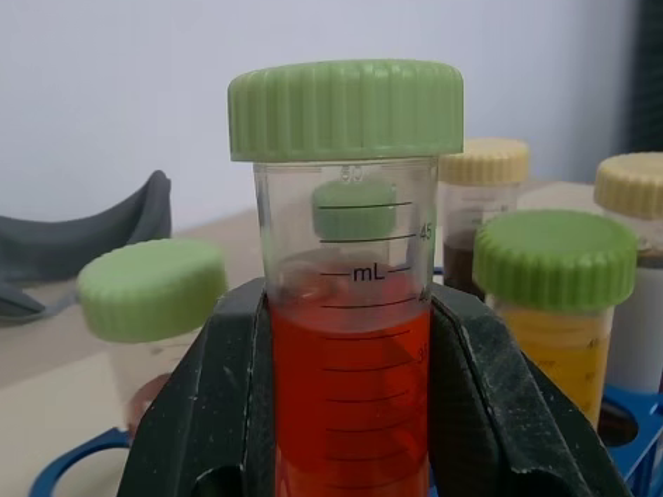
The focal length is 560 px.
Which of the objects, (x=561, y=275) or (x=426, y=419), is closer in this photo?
(x=426, y=419)

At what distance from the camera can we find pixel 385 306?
76 millimetres

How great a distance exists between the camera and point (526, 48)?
0.83 m

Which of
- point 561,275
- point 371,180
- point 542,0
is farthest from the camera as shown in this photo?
point 542,0

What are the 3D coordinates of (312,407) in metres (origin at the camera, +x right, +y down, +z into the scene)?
(-0.003, 0.023, 0.081)

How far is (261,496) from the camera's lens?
6.2cm

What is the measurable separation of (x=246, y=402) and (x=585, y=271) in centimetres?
8.3

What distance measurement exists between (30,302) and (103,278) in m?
0.30

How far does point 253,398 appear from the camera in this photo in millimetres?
66

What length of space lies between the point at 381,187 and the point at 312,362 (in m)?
0.03

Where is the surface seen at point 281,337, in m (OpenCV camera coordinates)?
(-0.007, 0.013, 0.083)

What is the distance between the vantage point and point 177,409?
6.3 cm

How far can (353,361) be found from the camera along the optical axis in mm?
77

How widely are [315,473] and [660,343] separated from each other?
14.1 cm

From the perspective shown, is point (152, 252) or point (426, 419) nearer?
point (426, 419)

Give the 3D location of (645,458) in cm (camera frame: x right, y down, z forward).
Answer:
(10.0, 6.7, 18.3)

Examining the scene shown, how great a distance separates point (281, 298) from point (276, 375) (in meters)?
0.01

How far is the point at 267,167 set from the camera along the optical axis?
0.08 m

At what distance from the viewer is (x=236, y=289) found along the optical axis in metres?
0.09

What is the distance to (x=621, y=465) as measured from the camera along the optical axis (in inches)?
6.52

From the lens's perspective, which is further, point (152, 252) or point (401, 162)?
point (152, 252)

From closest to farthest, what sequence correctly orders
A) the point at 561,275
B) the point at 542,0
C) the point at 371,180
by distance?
1. the point at 371,180
2. the point at 561,275
3. the point at 542,0

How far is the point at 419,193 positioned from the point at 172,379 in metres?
0.04
